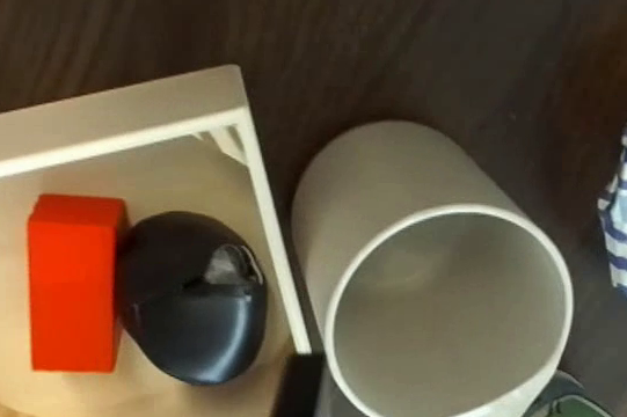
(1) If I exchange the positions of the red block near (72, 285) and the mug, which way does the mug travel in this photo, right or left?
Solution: Left.
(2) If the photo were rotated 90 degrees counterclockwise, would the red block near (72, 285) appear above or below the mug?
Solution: Below.
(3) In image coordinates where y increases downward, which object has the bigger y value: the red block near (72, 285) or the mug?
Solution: The red block.
